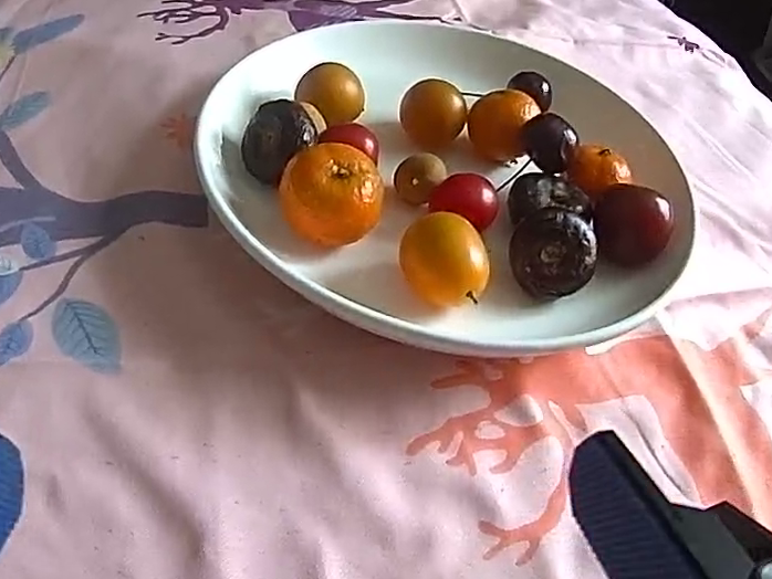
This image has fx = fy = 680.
Q1. Does nudging the smooth orange fruit at pixel x=442, y=260 toward the right edge of the picture mean closing in on the dark plum sideways?
A1. Yes.

Q2. If this image were a map with north pointing down, which of the wrinkled dark passion fruit at pixel x=274, y=138 or the smooth orange fruit at pixel x=442, y=260 would lie further north?
A2. The smooth orange fruit.

Q3. From the camera's view, which side of the wrinkled dark passion fruit at pixel x=274, y=138 should you push, left or right, to slide it away from the smooth orange fruit at pixel x=442, y=260?
A3. Right.

Q4. If this photo were mirrored left-to-right, would the dark plum appear on the left or right of the large mandarin at pixel x=332, y=196?
A4. Left.

